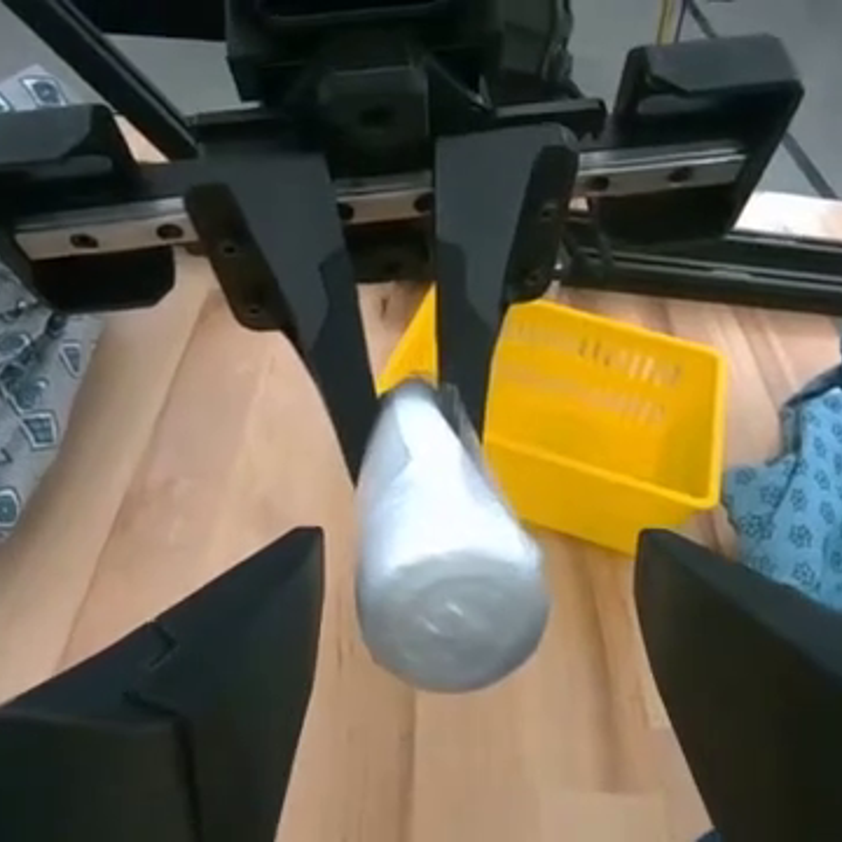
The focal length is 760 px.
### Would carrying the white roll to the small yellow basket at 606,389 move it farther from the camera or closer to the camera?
Farther

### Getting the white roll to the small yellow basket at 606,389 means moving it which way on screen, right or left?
Right

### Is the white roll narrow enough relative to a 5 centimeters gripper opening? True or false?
True

